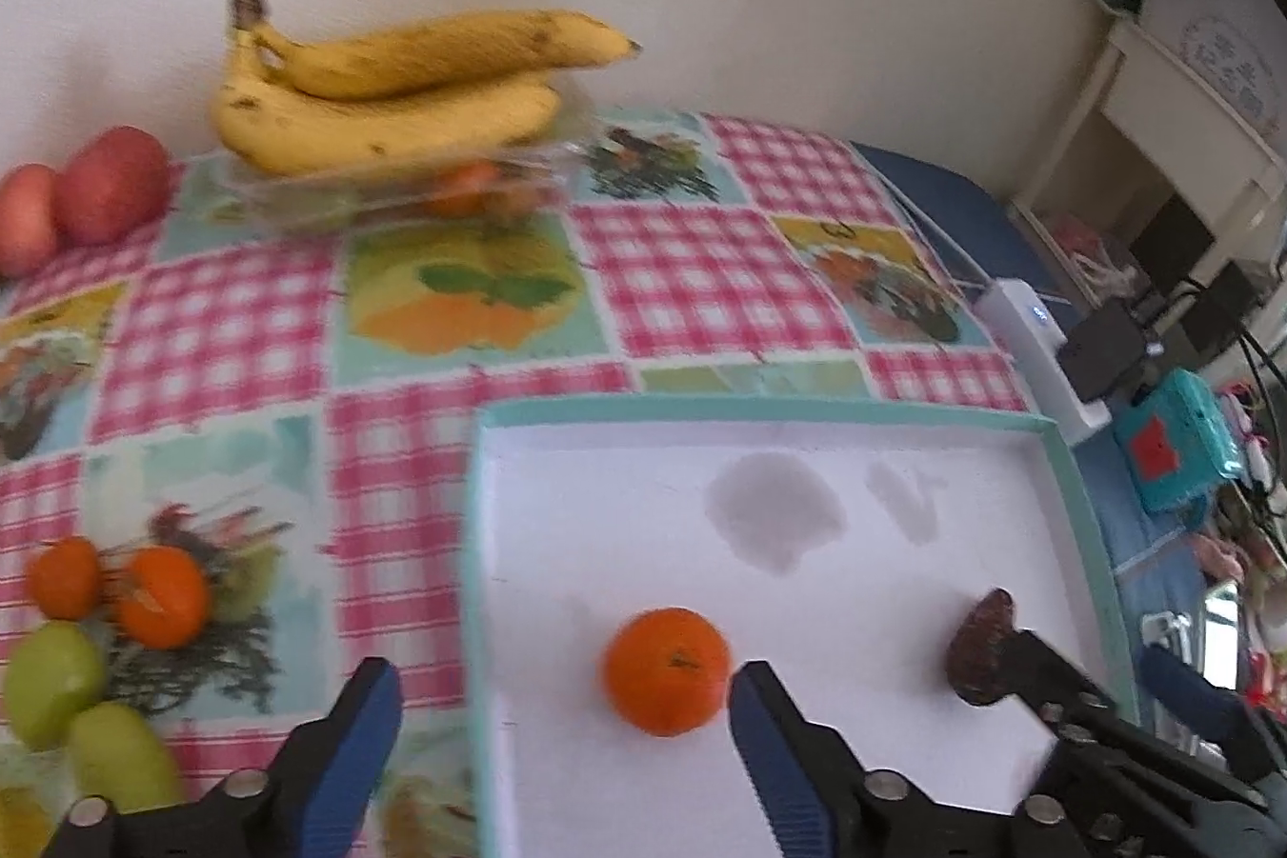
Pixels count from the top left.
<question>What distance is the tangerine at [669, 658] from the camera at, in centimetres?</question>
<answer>approximately 15.9 centimetres</answer>
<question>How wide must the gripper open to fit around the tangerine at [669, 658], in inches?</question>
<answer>approximately 1.5 inches</answer>
